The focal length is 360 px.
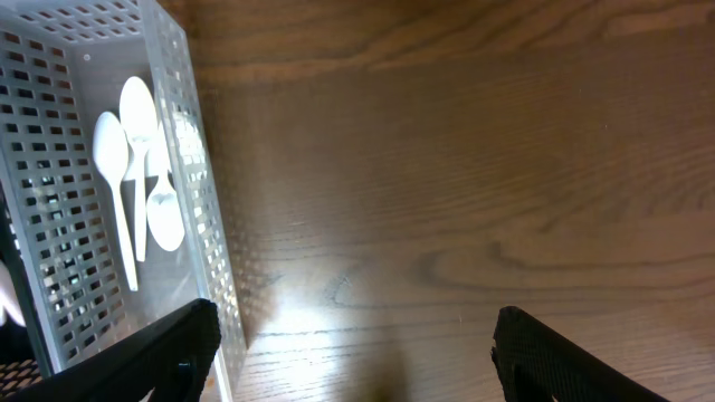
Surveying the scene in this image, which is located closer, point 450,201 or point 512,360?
point 512,360

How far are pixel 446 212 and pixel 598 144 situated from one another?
0.16 meters

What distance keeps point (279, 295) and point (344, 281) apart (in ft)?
0.22

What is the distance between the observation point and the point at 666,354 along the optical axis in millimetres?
382

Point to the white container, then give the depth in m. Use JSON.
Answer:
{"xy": [196, 201], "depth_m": 0.281}

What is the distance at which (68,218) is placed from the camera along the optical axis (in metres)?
0.29

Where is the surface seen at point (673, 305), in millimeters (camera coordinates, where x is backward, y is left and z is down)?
(-376, -334, 111)

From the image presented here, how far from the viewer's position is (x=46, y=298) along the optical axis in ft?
0.87

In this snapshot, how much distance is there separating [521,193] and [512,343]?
0.962 ft

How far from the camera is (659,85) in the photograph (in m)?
0.35

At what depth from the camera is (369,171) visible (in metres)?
0.35

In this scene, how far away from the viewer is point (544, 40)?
338 mm

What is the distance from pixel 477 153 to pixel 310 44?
0.19 m

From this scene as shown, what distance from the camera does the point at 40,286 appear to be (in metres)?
0.26

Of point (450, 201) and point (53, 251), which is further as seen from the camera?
point (450, 201)

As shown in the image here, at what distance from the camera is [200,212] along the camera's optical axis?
289mm

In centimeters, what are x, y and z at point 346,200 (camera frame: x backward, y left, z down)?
(-35.0, 0.7, 0.1)

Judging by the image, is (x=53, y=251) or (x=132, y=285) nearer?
(x=53, y=251)
